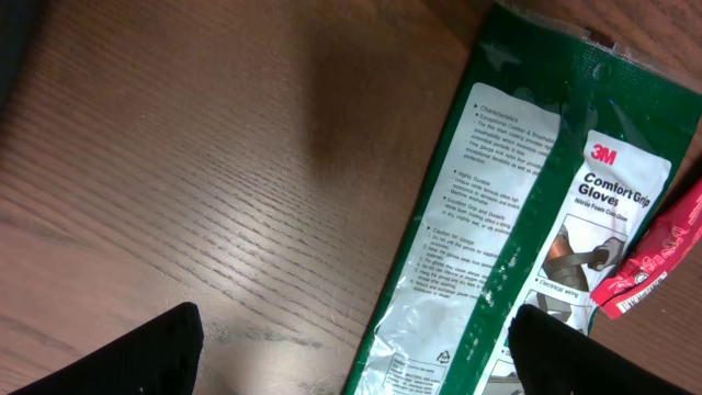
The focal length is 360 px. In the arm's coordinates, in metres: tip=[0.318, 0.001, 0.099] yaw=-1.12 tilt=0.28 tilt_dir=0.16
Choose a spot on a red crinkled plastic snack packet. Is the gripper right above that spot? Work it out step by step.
Red crinkled plastic snack packet: at (671, 237)
Where the gripper would land: (336, 221)
Error right in the image ≈ 0.191 m
Error up in the image ≈ -0.008 m
Image right, in the arm's axes = (cos(yaw), sin(yaw)) = (cos(-1.12), sin(-1.12)) = (0.436, -0.900)
Image up, in the arm's axes = (-sin(yaw), cos(yaw)) = (0.900, 0.436)
Move = error right * image right + error up * image up = 0.191 * (0.436, -0.900) + (-0.008) * (0.900, 0.436) = (0.076, -0.175) m
New position = tip + move = (0.318, 0.001) + (0.076, -0.175) = (0.394, -0.174) m
Distance to move = sqrt(0.076^2 + (-0.175)^2) = 0.191 m
Lined up (within 0.02 m)? 0.191 >= 0.02, so no
